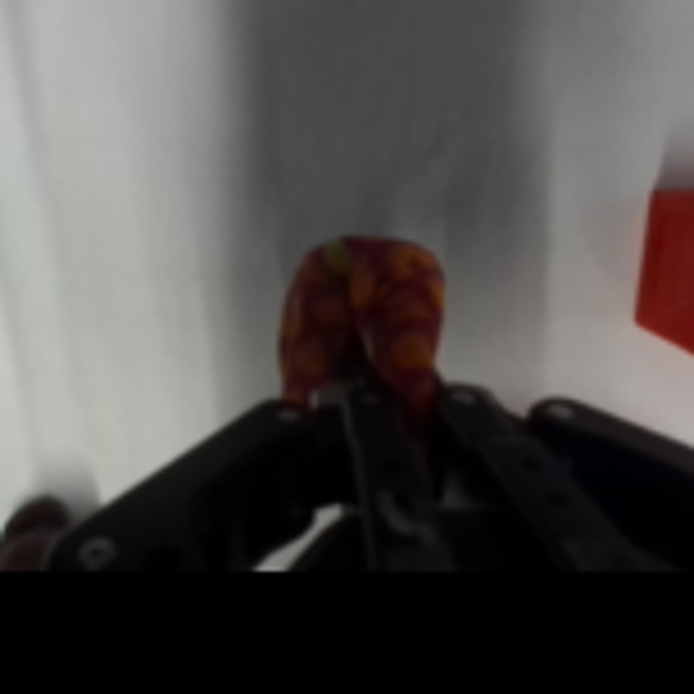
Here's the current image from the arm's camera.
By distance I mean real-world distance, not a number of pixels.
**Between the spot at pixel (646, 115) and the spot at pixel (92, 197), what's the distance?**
The segment joining the spot at pixel (646, 115) and the spot at pixel (92, 197) has a length of 218 millimeters.

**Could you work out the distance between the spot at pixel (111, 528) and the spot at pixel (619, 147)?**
From the spot at pixel (111, 528) to the spot at pixel (619, 147) it is 220 millimeters.

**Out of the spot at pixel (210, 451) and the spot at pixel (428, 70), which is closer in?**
When the spot at pixel (210, 451) and the spot at pixel (428, 70) are compared by distance to the camera, the closer is the spot at pixel (210, 451).

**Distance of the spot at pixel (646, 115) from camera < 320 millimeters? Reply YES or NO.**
YES

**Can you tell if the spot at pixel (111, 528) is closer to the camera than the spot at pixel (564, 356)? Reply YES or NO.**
YES

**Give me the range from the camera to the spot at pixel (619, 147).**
The picture puts the spot at pixel (619, 147) at a depth of 216 millimeters.

